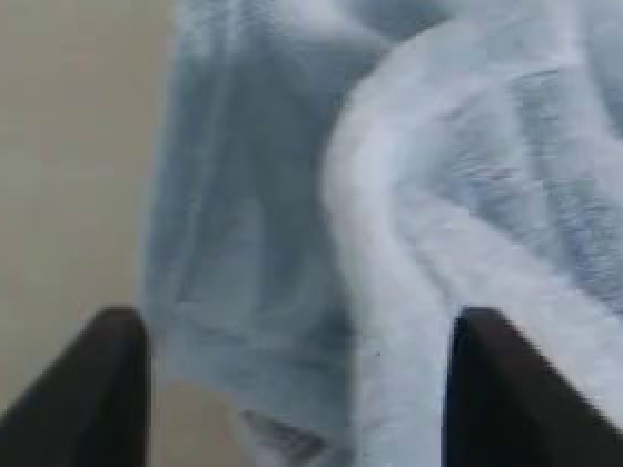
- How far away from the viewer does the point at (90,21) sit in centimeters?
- about 40.7 cm
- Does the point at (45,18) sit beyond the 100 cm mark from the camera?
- no
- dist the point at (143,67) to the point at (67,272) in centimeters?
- about 8.2 cm
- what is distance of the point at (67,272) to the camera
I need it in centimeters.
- about 41.6 cm
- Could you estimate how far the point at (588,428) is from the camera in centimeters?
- about 9.3 cm
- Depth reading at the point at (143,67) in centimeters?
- about 39.9 cm
